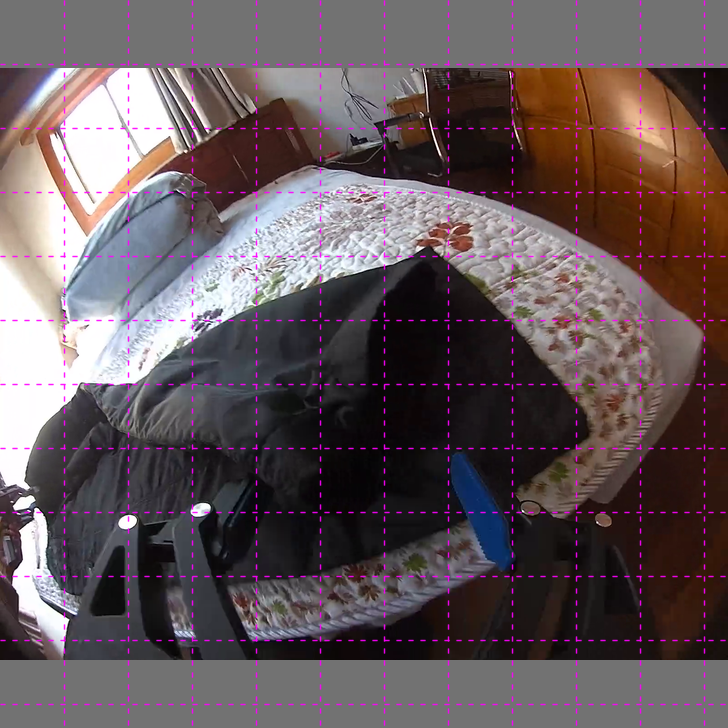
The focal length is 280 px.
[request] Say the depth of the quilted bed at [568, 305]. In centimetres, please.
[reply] 16.4 cm
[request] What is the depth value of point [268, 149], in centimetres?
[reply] 128.9 cm
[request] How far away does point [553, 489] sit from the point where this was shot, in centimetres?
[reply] 11.8 cm
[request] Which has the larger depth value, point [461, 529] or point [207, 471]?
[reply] Point [207, 471]
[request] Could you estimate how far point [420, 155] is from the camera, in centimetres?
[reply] 84.2 cm
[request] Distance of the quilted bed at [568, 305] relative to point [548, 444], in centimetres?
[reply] 11.3 cm
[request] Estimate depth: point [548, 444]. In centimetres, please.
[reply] 12.4 cm
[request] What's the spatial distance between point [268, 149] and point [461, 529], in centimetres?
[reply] 206.8 cm
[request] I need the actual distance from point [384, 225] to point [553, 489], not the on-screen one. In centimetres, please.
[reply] 33.8 cm
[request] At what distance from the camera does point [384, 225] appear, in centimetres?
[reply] 32.3 cm
